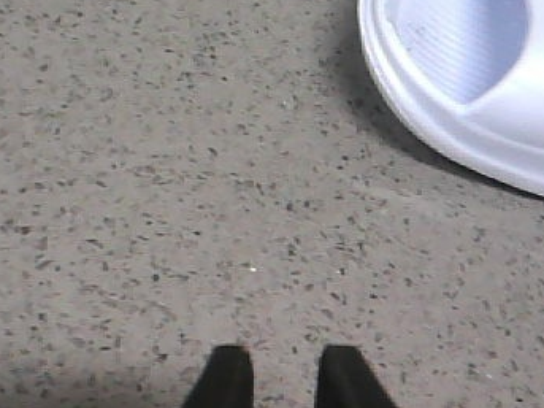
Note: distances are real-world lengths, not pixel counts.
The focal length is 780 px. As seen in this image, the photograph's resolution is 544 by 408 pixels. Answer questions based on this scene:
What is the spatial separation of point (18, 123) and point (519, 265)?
15.7 centimetres

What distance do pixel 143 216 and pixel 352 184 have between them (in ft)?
0.218

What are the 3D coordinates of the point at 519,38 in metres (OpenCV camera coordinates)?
(0.079, -0.053, 0.247)

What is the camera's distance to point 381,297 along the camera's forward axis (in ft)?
0.745

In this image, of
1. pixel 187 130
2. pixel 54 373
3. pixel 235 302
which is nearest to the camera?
pixel 54 373

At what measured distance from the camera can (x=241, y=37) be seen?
0.261 meters

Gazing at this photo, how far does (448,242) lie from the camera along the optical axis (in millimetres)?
242

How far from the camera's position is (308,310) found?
0.219 meters

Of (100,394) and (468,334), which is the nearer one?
(100,394)

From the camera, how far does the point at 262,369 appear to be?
207mm

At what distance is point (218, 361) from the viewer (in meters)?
0.106

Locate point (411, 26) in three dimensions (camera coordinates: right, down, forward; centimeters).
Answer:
(4.4, -5.6, 24.5)

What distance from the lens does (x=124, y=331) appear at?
20.3 centimetres

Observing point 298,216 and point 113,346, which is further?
point 298,216

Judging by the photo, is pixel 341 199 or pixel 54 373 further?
pixel 341 199

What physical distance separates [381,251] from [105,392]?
9.0cm

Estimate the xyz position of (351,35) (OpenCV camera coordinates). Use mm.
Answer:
(28, -60, 275)

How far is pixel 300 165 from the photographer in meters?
0.242

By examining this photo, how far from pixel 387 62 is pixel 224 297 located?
85 millimetres

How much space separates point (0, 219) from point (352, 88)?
12.1cm

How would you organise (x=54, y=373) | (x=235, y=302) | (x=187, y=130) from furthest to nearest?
(x=187, y=130) → (x=235, y=302) → (x=54, y=373)

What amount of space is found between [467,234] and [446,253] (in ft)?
0.036

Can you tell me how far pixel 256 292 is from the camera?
21.7 centimetres
